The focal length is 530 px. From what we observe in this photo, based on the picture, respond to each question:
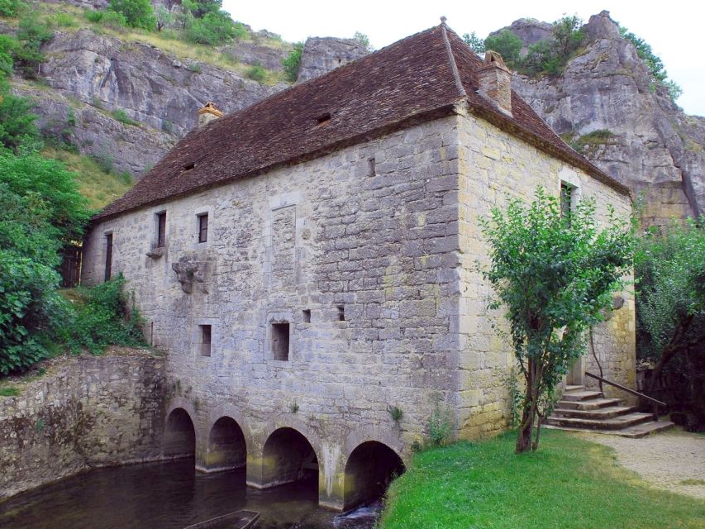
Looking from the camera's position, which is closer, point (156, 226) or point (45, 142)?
point (156, 226)

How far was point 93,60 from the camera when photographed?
30.5m

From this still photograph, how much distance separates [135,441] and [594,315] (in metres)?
11.6

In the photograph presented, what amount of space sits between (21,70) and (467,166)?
30.8 meters

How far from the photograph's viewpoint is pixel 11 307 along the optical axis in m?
11.3

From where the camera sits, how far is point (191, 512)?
10359mm

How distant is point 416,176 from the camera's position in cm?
886

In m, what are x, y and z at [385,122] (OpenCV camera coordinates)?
(0.58, -2.47, 9.26)

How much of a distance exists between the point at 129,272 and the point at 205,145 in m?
4.46

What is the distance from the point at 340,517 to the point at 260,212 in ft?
20.8

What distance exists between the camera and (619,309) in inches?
500

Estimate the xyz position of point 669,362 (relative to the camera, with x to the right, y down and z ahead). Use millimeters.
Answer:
(7574, 2343, 12684)

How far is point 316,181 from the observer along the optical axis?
1051cm

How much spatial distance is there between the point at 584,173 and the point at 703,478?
7.10m

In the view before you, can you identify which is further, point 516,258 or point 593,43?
point 593,43

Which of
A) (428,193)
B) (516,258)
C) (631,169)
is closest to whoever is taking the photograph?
(516,258)

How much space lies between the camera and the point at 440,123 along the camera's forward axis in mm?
8696

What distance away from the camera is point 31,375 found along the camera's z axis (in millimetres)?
11799

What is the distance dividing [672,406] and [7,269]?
49.7 ft

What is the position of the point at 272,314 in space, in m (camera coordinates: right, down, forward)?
(-1.68, 1.05, 11.14)

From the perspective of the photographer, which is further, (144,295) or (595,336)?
(144,295)

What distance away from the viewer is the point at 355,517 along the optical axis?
31.0 feet

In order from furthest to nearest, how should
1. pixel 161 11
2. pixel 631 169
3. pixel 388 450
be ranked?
1. pixel 161 11
2. pixel 631 169
3. pixel 388 450
